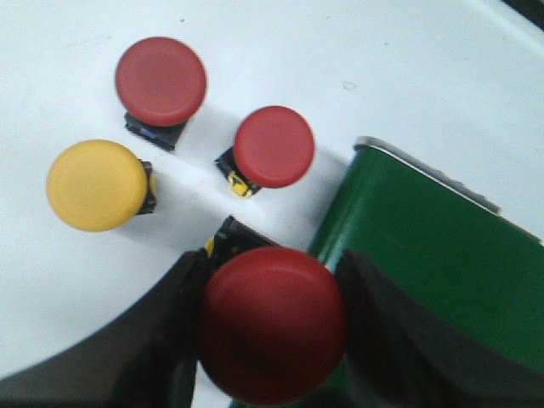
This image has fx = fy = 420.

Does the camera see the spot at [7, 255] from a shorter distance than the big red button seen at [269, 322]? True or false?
False.
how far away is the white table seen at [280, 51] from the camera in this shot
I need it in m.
0.270m.
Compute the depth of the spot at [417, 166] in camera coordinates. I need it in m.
0.208m.
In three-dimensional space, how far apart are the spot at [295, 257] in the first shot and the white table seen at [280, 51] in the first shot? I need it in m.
0.193m.
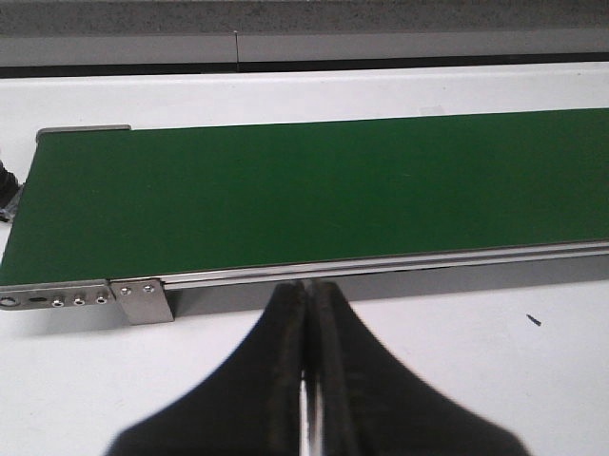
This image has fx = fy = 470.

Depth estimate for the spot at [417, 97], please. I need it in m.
0.567m.
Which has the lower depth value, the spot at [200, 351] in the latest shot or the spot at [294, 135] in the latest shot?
The spot at [200, 351] in the latest shot.
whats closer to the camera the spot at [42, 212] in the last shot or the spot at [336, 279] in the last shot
The spot at [42, 212] in the last shot.
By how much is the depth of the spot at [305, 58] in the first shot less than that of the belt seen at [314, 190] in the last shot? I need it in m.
0.110m.
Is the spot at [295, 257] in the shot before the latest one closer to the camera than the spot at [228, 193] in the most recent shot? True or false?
True.
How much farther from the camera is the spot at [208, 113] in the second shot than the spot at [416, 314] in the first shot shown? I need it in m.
0.443m.
